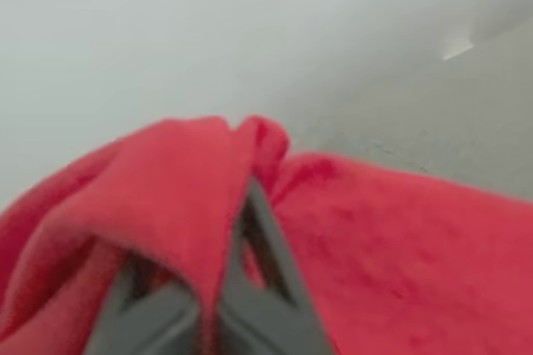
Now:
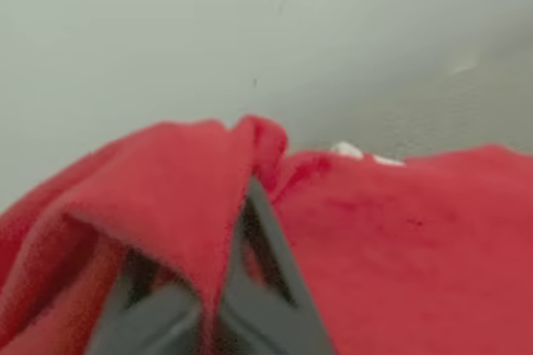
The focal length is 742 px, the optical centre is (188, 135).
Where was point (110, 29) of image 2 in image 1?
[103, 34]
